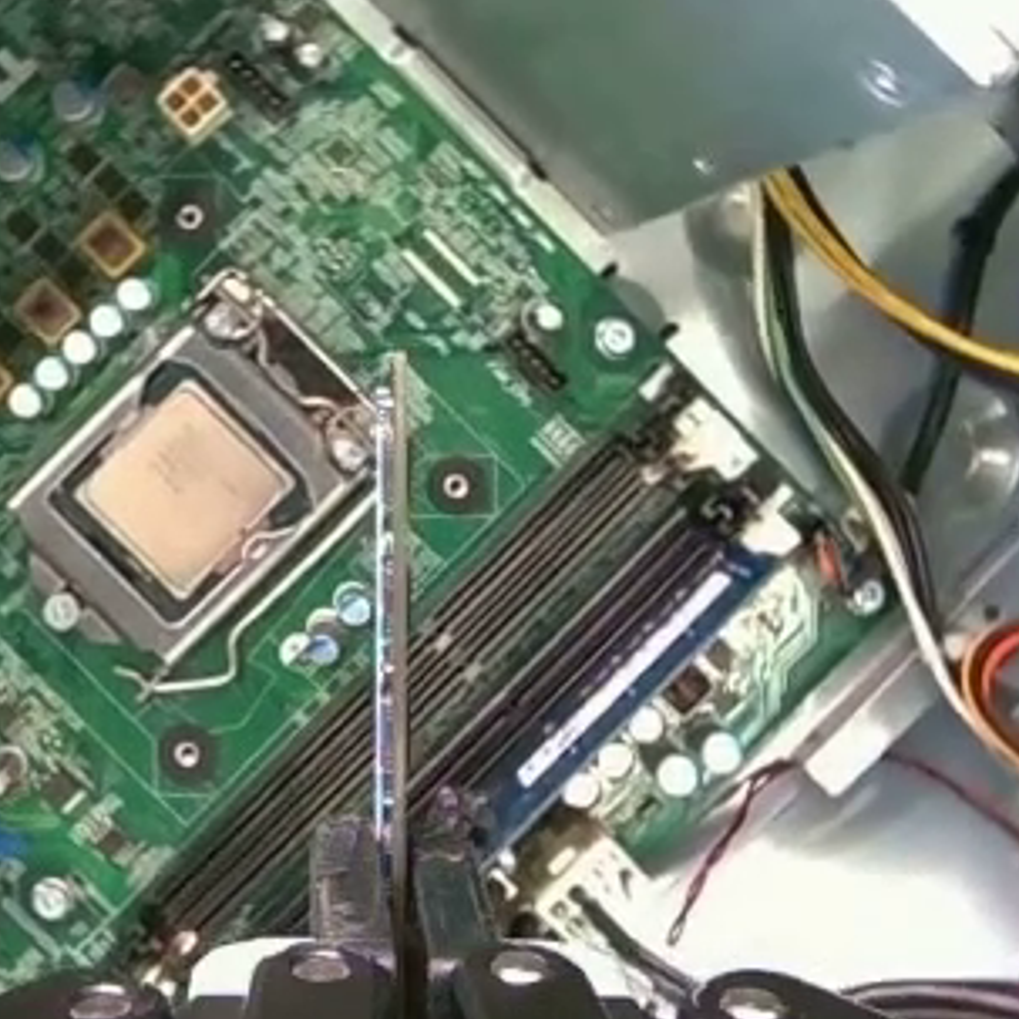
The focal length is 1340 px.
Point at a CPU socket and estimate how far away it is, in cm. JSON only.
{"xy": [216, 469], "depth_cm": 25.9}
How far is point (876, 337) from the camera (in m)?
0.279
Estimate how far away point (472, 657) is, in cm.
26.2
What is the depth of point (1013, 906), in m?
0.283
